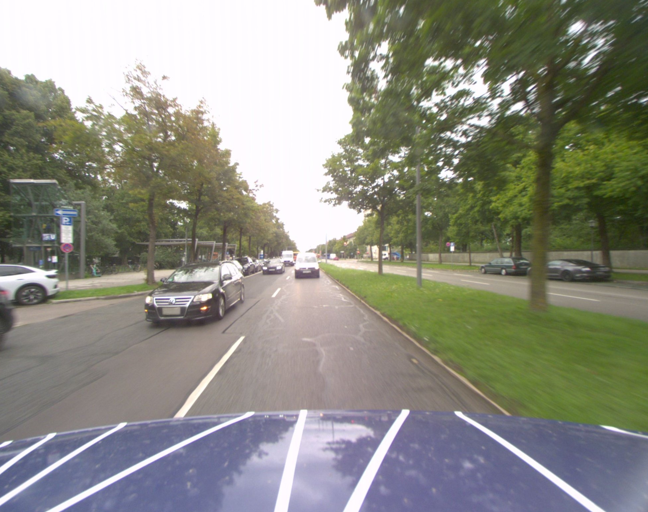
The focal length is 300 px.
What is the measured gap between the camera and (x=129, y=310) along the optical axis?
388 inches

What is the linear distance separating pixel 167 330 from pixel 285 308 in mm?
3765

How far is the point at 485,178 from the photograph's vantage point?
872 cm

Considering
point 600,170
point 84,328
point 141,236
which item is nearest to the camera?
point 84,328

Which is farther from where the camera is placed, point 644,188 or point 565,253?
point 565,253

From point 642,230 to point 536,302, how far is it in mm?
35849

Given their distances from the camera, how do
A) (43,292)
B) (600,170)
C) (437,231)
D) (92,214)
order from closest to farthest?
(43,292) < (600,170) < (92,214) < (437,231)

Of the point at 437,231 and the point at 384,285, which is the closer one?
the point at 384,285

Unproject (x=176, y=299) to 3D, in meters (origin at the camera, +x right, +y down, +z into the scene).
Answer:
(-3.33, 0.98, 6.54)

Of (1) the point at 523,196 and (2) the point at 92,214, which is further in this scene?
(2) the point at 92,214

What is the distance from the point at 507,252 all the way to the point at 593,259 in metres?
19.2

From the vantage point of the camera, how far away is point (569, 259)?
121 feet

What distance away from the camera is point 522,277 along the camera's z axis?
23478 mm

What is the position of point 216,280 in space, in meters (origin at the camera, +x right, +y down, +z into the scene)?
(-3.29, 0.74, 8.88)

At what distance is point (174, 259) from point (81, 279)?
1566 cm

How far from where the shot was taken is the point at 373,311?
27.0ft

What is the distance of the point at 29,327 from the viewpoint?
7.64 meters

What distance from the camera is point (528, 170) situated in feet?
81.8

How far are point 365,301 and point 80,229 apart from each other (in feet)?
73.4

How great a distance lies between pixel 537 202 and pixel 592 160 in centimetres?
1794

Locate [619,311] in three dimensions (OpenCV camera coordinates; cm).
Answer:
(851, 160, 933)

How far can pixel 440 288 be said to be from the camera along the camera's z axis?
41.3 ft

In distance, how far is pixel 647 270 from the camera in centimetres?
2422
